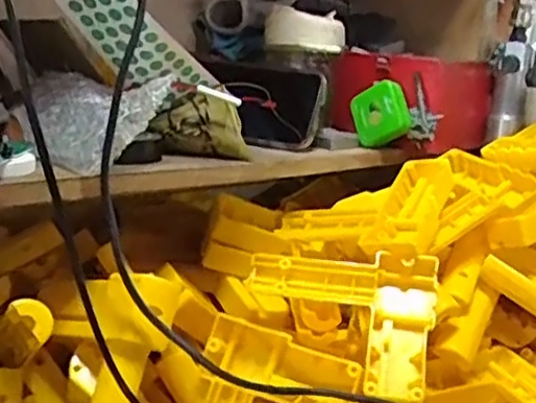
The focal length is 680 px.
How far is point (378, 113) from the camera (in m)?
0.673
